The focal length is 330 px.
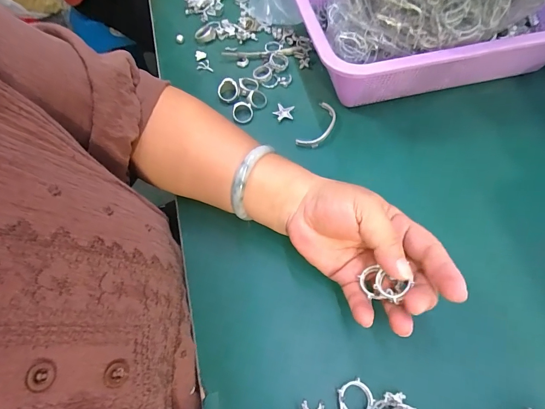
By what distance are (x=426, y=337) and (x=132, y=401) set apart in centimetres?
21.6

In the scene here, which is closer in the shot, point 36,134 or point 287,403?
point 36,134

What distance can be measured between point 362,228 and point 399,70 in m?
0.169

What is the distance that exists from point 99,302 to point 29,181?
0.247 ft

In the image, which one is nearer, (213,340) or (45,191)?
(45,191)

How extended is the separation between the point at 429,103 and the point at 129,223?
34.2cm

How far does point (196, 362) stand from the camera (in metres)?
0.272

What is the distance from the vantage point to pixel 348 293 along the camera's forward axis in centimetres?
25.5

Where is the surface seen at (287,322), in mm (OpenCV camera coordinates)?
(13, 101, 285)

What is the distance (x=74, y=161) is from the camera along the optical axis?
0.212m

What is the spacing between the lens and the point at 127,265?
8.19 inches

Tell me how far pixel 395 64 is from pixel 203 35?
26.4 cm

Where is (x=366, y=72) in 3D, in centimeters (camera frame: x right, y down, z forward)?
(8.6, -11.9, 30.2)

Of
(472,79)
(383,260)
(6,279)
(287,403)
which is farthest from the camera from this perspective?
(472,79)

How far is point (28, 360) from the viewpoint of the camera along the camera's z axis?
16.0cm

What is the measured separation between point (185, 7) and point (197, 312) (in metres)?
0.422

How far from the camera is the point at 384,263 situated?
219 millimetres

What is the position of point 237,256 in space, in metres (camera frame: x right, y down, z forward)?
(-0.033, 0.049, 0.312)

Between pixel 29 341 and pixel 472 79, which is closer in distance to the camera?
pixel 29 341

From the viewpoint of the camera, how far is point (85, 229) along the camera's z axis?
0.193 metres

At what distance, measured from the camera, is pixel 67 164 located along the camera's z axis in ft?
0.675

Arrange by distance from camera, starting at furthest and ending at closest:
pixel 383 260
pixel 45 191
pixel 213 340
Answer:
pixel 213 340 → pixel 383 260 → pixel 45 191

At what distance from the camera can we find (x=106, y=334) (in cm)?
18.6
